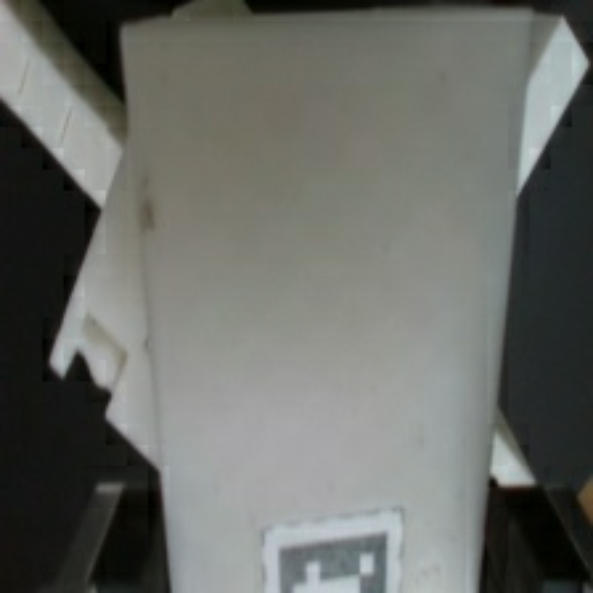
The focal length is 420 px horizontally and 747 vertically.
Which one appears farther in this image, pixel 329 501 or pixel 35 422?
pixel 35 422

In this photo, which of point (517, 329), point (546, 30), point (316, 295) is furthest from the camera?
point (517, 329)

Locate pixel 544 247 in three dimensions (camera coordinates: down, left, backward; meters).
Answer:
(-0.015, -0.143, -0.247)

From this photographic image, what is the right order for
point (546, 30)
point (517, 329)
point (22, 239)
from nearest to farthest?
point (546, 30) → point (22, 239) → point (517, 329)

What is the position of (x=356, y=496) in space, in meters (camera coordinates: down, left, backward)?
(0.020, -0.009, -0.071)

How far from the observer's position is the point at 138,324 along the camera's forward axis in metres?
0.09

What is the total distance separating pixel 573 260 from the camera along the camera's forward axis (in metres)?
0.25

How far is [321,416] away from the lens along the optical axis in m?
0.07

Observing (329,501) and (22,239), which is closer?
(329,501)

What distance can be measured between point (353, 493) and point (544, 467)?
268 mm

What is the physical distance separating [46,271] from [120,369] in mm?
170

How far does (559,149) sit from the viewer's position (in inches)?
9.25

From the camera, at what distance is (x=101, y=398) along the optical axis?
0.25 meters

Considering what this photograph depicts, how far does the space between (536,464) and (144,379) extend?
276 millimetres

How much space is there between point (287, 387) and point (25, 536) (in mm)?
279

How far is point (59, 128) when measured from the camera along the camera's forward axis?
0.19 metres

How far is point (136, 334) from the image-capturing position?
0.301 feet

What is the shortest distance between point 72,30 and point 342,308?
0.20 m

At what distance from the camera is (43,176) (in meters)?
0.22

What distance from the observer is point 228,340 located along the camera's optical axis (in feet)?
0.21

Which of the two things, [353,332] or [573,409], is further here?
[573,409]

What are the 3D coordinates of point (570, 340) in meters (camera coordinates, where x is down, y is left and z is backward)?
(0.017, -0.169, -0.263)

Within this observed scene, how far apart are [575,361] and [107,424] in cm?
29.3
